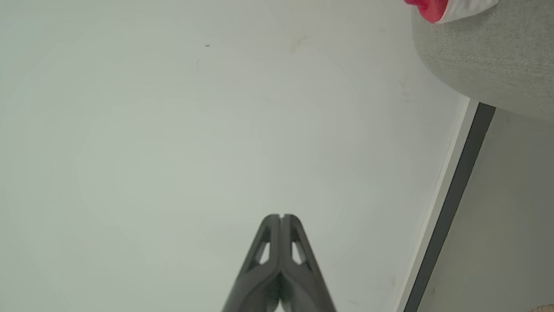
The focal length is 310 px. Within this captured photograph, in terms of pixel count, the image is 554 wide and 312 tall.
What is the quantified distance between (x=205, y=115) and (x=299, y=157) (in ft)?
0.686

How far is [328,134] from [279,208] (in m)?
0.195

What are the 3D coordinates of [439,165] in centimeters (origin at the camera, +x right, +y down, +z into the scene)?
(36.6, 2.1, 68.8)

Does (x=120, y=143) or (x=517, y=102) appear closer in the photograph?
(x=517, y=102)

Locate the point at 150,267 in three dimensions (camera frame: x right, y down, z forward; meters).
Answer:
(-0.319, 0.276, 0.734)

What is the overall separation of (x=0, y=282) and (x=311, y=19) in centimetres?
94.2

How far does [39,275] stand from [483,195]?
1.064m

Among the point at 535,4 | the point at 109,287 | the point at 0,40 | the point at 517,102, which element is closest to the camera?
the point at 535,4

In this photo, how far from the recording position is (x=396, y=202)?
2.337ft

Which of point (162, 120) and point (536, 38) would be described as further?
point (162, 120)

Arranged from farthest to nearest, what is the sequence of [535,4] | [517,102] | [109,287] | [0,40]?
[109,287], [0,40], [517,102], [535,4]

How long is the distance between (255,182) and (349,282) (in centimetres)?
38.3

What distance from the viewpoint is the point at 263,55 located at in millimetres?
599

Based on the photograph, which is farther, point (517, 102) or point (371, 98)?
point (371, 98)

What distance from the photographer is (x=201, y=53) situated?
593 mm

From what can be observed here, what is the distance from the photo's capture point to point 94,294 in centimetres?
74.7

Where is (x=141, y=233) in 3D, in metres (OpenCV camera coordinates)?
(-0.318, 0.181, 0.702)

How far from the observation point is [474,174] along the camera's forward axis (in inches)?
26.98

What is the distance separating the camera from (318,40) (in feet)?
1.957

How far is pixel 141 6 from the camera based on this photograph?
22.24 inches

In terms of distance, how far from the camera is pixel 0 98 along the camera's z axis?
0.593m

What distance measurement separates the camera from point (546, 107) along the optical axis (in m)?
0.225

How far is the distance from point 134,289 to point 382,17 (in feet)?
2.727
